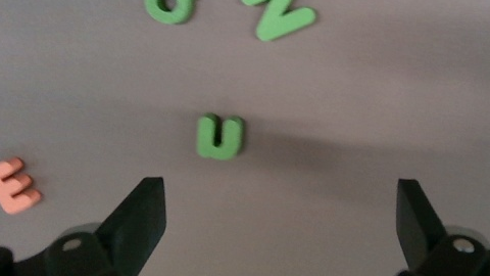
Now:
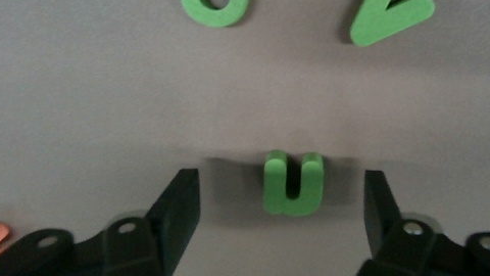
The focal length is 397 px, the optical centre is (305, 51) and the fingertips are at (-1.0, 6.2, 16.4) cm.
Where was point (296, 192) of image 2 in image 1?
[220, 142]
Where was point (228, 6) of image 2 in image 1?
[176, 10]
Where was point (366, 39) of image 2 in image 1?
[267, 36]
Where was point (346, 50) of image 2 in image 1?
[256, 43]
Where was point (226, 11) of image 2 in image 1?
[174, 13]
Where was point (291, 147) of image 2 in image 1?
[219, 110]
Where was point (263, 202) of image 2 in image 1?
[197, 148]
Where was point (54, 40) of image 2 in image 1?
[61, 28]
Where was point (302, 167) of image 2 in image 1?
[225, 124]
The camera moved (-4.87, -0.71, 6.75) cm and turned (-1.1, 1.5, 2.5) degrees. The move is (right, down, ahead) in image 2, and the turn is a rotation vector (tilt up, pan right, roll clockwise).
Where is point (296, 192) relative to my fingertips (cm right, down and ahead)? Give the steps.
Same point in image 1: (220, 142)
Lens distortion: small
Corrected for the turn = (220, 142) rotated by (1.1, -1.5, -2.5) degrees = (213, 138)
Shift in x = 213 - 296 = -83 px
Pixels from centre = 213 - 305 = -92 px
Depth = (focal length * move right - pixels from centre * move ahead) / shift = (397 * (-4.87) - (-92) * 6.75) / (-83) = (-1933.39 - (-621)) / (-83) = -1312.39 / (-83) = 15.8 cm
Right of the camera = (x - centre x) * depth / focal length = (296 - 305) * 15.8 / 397 = -0.4 cm
Down from the camera = (y - centre y) * depth / focal length = (192 - 51) * 15.8 / 397 = 5.6 cm
From the fingertips = (right, down, depth) - fingertips = (-0.4, 5.6, 15.8) - (-1.0, 6.2, 16.4) = (0.6, -0.6, -0.6) cm
Between the fingers? yes
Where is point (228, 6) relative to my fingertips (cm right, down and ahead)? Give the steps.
Same point in image 1: (176, 10)
Lens distortion: small
Corrected for the turn = (176, 10) rotated by (1.1, -1.5, -2.5) degrees = (162, 8)
Shift in x = 162 - 228 = -66 px
Pixels from centre = 162 - 305 = -143 px
Depth = (focal length * move right - pixels from centre * move ahead) / shift = (397 * (-4.87) - (-143) * 6.75) / (-66) = (-1933.39 - (-965.25)) / (-66) = -968.14 / (-66) = 14.7 cm
Right of the camera = (x - centre x) * depth / focal length = (228 - 305) * 14.7 / 397 = -2.9 cm
Down from the camera = (y - centre y) * depth / focal length = (6 - 51) * 14.7 / 397 = -1.7 cm
From the fingertips = (right, down, depth) - fingertips = (-2.9, -1.7, 14.7) - (-1.0, 6.2, 16.4) = (-1.9, -7.9, -1.7) cm
Between the fingers? no
